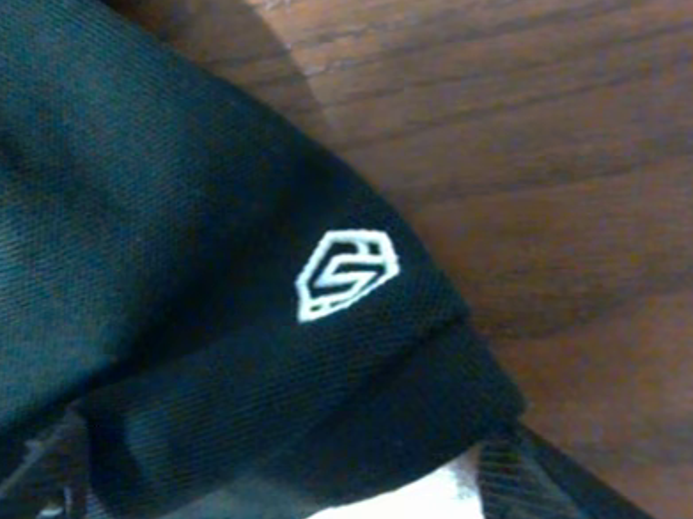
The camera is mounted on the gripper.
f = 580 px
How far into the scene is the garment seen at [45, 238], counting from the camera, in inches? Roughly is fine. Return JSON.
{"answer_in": 4}
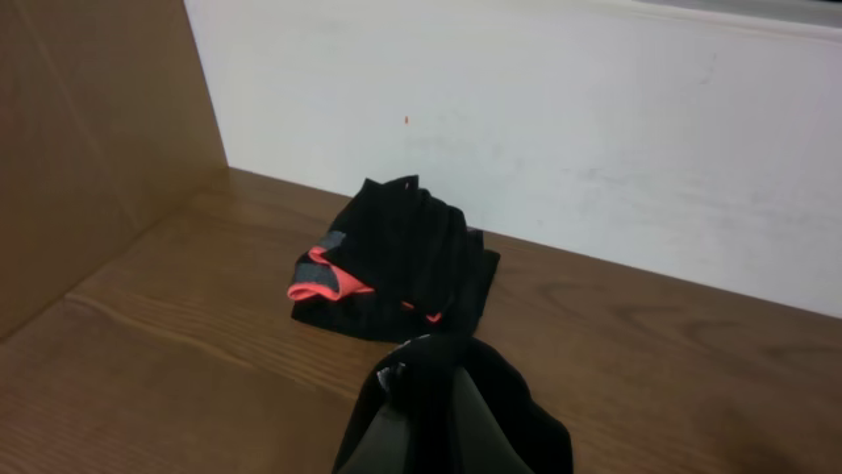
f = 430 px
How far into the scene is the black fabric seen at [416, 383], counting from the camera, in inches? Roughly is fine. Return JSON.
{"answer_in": 3}
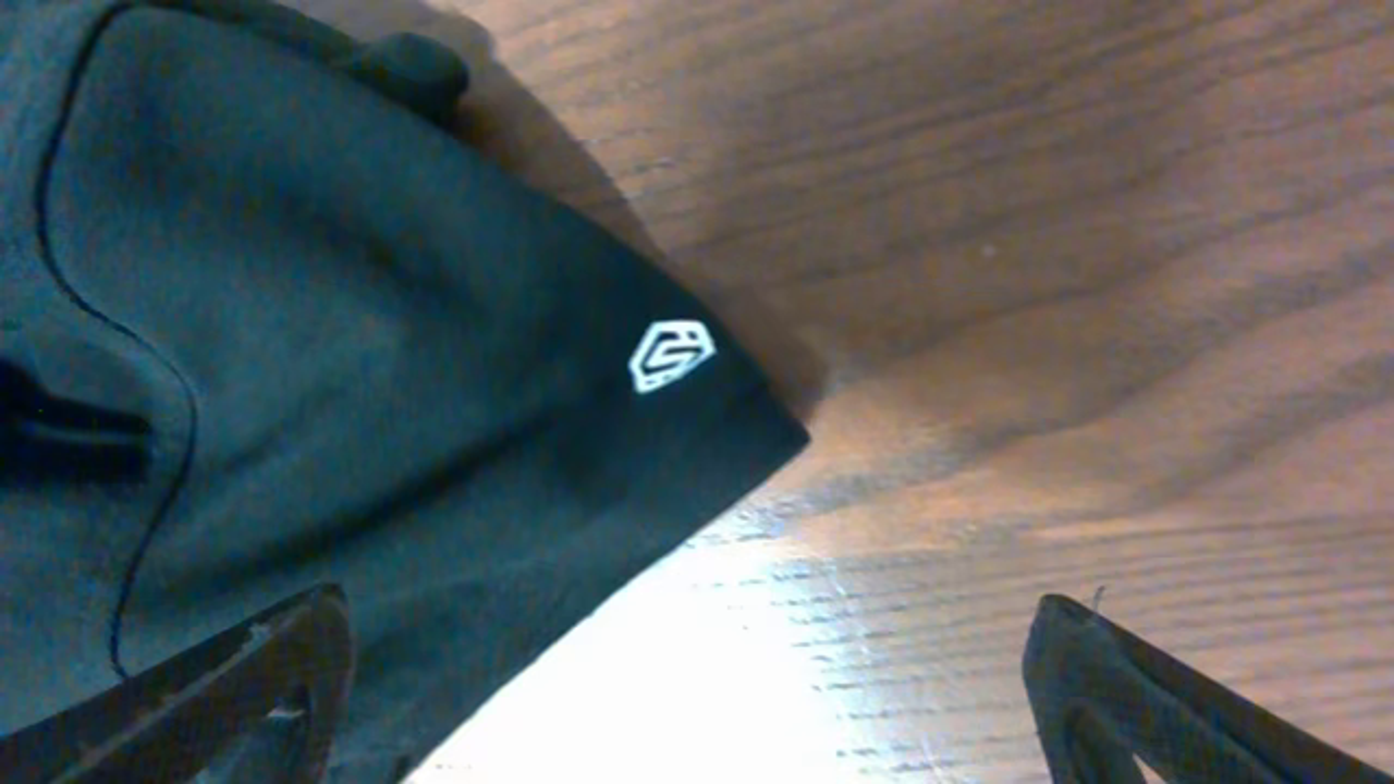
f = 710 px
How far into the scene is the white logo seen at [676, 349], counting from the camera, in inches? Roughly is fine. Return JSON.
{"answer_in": 6}
